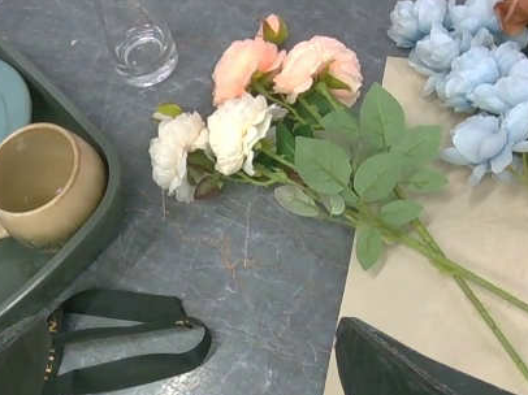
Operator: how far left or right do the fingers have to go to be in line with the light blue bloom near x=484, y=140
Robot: 21.2 centimetres to the right.
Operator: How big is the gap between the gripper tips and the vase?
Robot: 43.4 centimetres.
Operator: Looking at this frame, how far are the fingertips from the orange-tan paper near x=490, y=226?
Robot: 34.1 centimetres.
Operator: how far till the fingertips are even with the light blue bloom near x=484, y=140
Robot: 22.2 centimetres.
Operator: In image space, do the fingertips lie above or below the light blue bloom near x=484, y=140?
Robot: Below.
